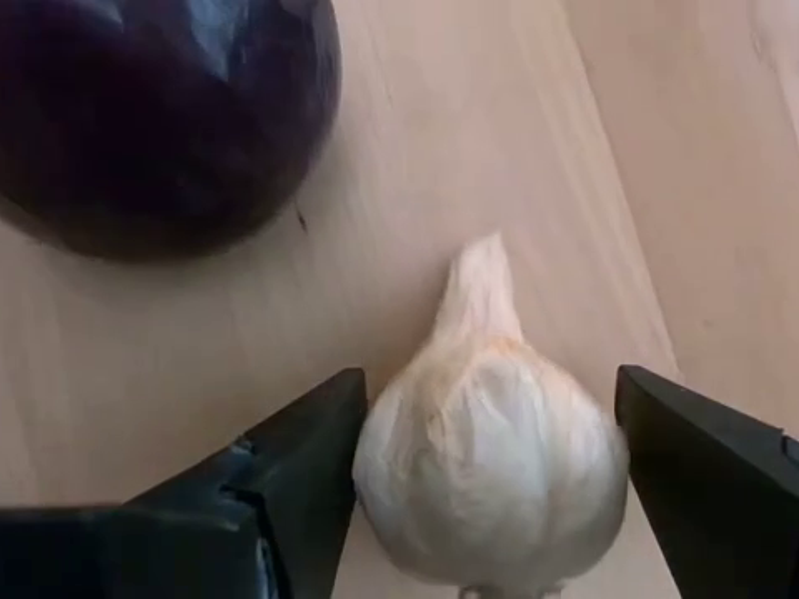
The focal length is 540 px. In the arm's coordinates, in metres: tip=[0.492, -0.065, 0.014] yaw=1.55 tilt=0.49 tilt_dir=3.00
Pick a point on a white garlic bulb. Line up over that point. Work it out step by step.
White garlic bulb: pixel (488, 448)
Where the gripper would land: (492, 395)
Offset right in the picture ≈ -0.005 m
Offset up in the picture ≈ -0.007 m
Picture right, in the arm's axes = (cos(yaw), sin(yaw)) = (cos(1.55), sin(1.55)) = (0.021, 1.000)
Picture up, in the arm's axes = (-sin(yaw), cos(yaw)) = (-1.000, 0.021)
Move = offset right · picture right + offset up · picture up = -0.005 · (0.021, 1.000) + (-0.007) · (-1.000, 0.021) = (0.007, -0.005) m
Goal = tip + move = (0.492, -0.065) + (0.007, -0.005) = (0.499, -0.070) m
Distance to move = √(0.007² + (-0.005)²) = 0.009 m
Lined up before the move (within 0.02 m)? 0.009 < 0.02, so yes
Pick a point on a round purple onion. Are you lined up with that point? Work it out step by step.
Round purple onion: pixel (119, 108)
Where the gripper would land: (492, 395)
Offset right in the picture ≈ -0.056 m
Offset up in the picture ≈ 0.040 m
Picture right, in the arm's axes = (cos(yaw), sin(yaw)) = (cos(1.55), sin(1.55)) = (0.021, 1.000)
Picture up, in the arm's axes = (-sin(yaw), cos(yaw)) = (-1.000, 0.021)
Move = offset right · picture right + offset up · picture up = -0.056 · (0.021, 1.000) + 0.040 · (-1.000, 0.021) = (-0.041, -0.055) m
Goal = tip + move = (0.492, -0.065) + (-0.041, -0.055) = (0.451, -0.120) m
Distance to move = √((-0.041)² + (-0.055)²) = 0.069 m
Lined up (within 0.02 m)? 0.069 ≥ 0.02, so no
